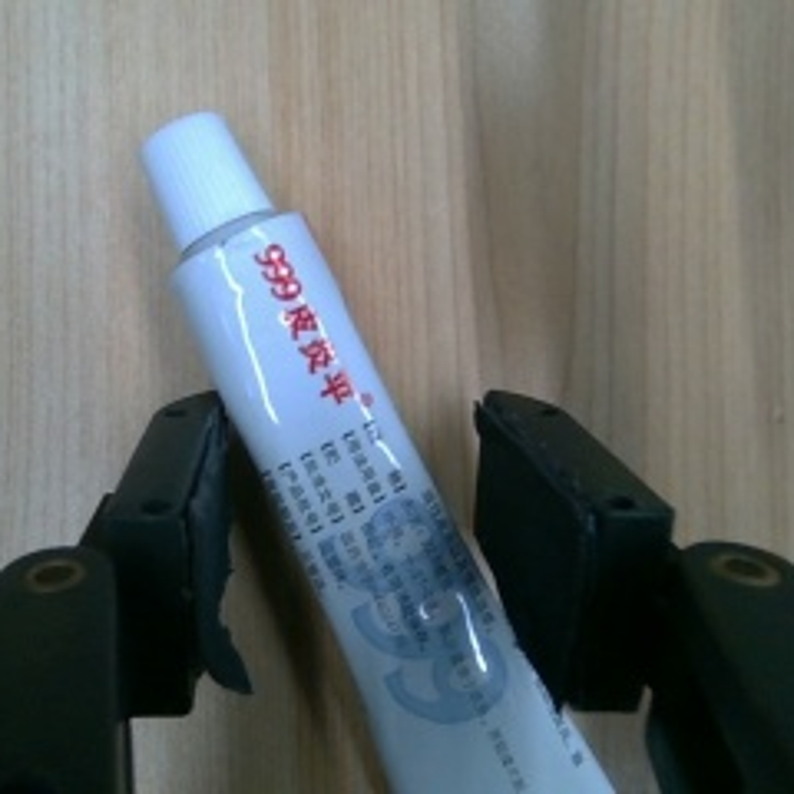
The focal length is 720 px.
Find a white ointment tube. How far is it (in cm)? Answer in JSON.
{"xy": [332, 481], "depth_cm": 9.1}
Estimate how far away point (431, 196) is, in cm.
11.2
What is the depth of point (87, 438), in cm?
11.0
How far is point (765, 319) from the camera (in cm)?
11.2
